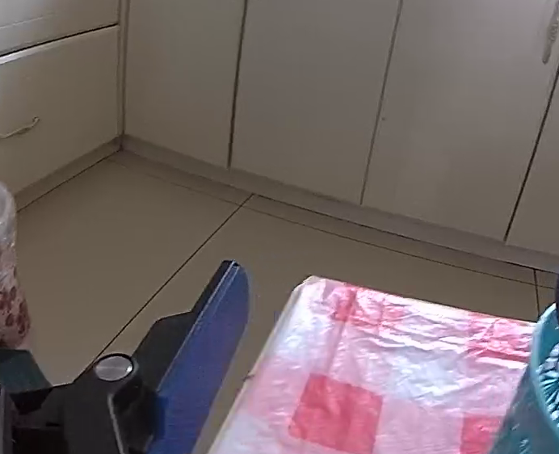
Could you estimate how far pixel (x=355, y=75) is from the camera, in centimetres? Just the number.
109.0
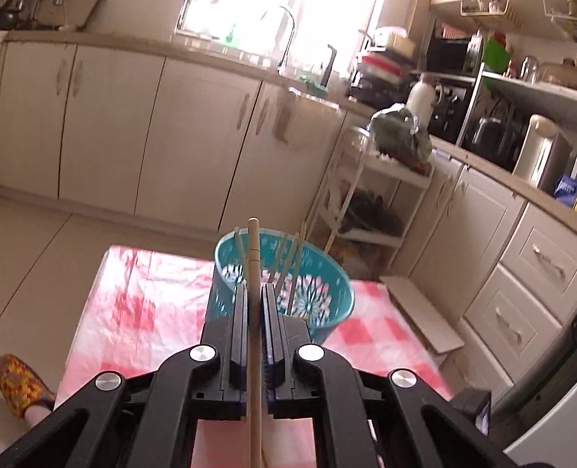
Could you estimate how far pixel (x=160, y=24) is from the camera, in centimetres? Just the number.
120.5
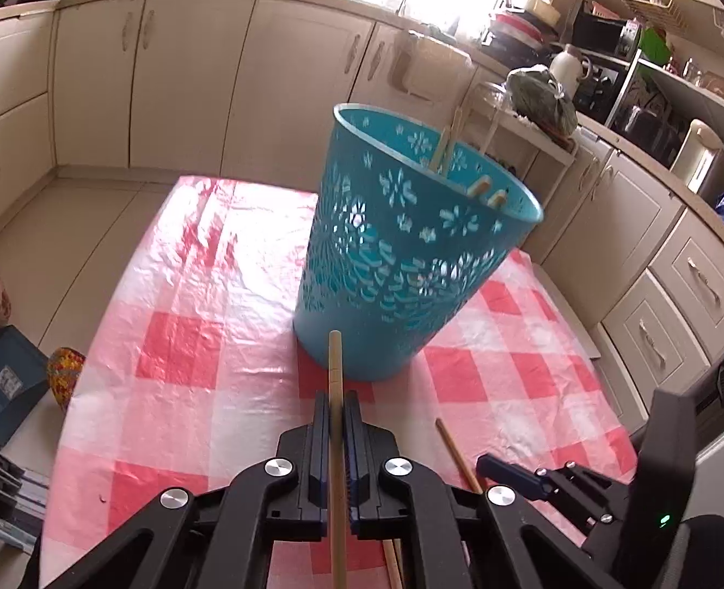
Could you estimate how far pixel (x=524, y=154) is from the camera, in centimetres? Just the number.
112.5
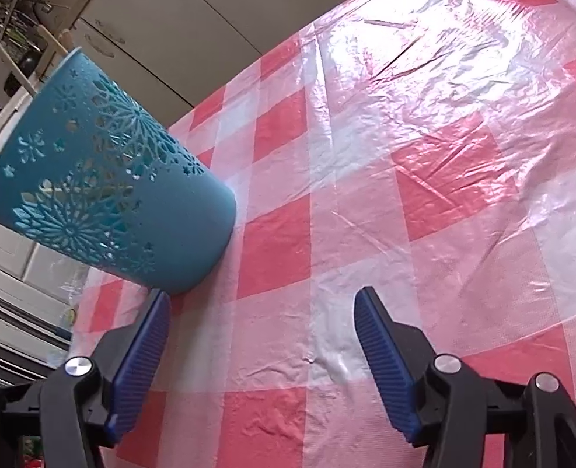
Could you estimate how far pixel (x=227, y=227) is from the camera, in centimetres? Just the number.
24.9
